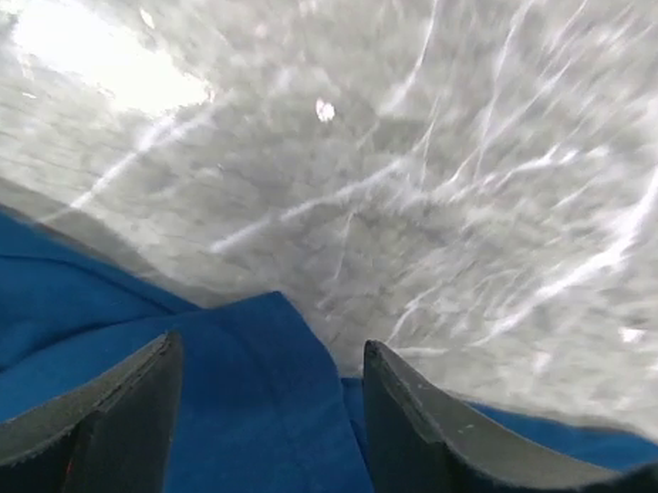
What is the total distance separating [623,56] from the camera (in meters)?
0.235

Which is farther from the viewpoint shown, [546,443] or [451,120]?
[546,443]

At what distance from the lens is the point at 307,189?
21.4cm

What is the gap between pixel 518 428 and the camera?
255 mm

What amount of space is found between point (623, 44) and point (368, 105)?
109 mm

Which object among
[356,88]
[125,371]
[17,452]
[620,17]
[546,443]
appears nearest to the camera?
[17,452]

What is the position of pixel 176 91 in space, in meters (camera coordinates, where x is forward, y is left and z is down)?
(0.196, 0.053, -0.054)

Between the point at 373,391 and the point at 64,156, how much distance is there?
13.4 centimetres

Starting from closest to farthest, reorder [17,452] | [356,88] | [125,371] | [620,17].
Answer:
[17,452]
[125,371]
[356,88]
[620,17]

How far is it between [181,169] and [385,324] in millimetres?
103

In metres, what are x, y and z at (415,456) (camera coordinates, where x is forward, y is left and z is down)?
(0.088, -0.014, 0.034)

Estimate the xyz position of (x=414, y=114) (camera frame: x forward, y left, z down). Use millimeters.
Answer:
(218, -32, -50)

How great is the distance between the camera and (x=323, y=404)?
0.214 meters

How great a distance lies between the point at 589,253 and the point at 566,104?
65 mm

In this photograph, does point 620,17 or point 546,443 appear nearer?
point 620,17

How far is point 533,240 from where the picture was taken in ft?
0.793

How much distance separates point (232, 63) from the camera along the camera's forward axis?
7.81 inches

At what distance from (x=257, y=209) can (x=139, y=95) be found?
5.7 cm

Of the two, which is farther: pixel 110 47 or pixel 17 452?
pixel 110 47

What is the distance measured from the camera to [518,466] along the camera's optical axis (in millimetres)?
71

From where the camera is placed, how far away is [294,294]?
0.220m

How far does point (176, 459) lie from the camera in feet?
0.653

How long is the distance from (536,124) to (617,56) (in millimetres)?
43
